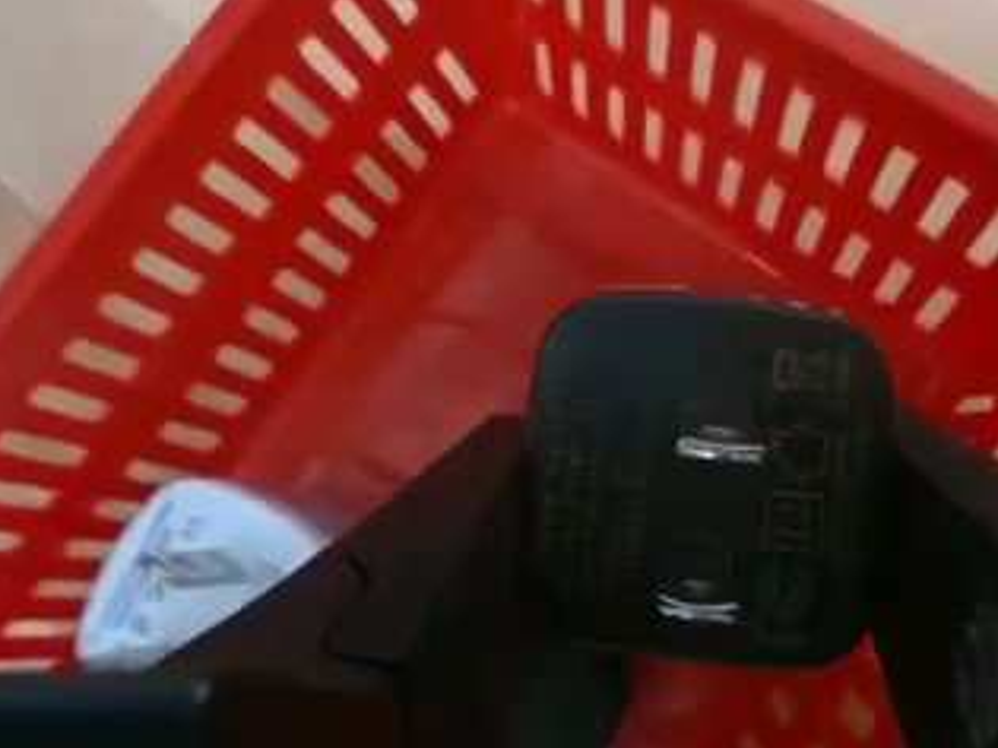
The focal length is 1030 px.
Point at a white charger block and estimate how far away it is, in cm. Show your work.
Pixel: (210, 546)
Edge pixels: (81, 628), (270, 501)
Size in pixels = √((270 − 81)² + (628 − 501)²) = 228 px
Actual size ≈ 2.9 cm
Distance = focal length × actual size / size in pixels = 1030 × 2.9 / 228 = 13.1 cm
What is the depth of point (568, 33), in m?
0.150
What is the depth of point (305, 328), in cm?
16.6
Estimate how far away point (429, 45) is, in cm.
15.6
